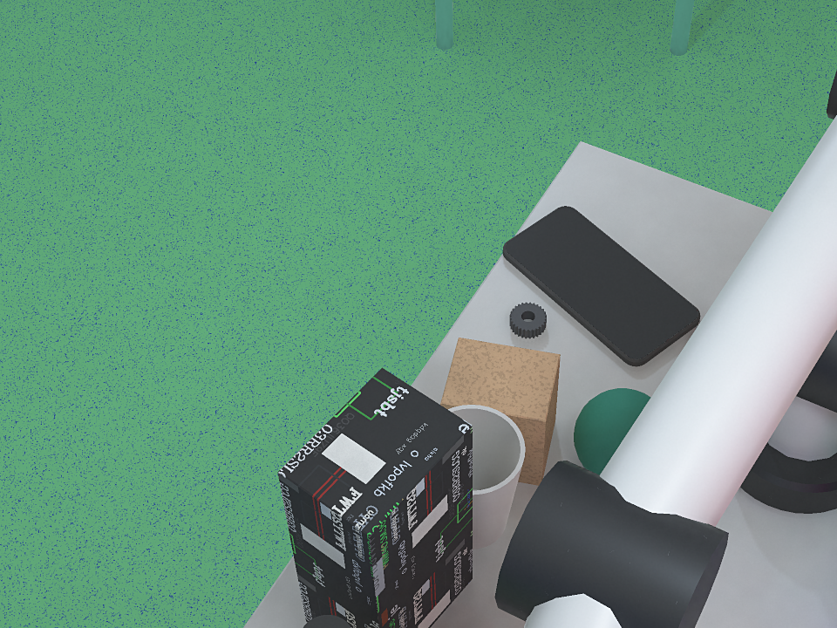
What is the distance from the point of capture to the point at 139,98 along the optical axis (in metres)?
2.405

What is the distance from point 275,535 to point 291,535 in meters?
1.023

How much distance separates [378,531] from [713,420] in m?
0.195

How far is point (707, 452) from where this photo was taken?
0.746m

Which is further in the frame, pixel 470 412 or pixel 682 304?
pixel 682 304

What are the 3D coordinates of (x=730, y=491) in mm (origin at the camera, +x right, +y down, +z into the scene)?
(157, 89, 756)

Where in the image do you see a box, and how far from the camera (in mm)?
(383,509), 823 mm

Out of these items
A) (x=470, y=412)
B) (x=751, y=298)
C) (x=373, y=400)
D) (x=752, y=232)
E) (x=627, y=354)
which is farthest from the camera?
(x=752, y=232)

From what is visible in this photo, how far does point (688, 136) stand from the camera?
7.598 ft

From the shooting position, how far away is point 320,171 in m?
2.293

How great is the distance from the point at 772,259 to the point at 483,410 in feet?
0.832

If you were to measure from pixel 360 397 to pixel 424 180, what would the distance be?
4.680 ft

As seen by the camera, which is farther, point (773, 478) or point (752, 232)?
point (752, 232)

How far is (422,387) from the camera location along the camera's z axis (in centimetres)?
109.8

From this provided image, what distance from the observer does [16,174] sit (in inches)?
90.83

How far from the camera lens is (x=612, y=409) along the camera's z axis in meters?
1.002

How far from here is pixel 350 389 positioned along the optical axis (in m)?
2.037

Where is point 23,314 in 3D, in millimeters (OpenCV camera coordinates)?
(-561, 1, 2135)
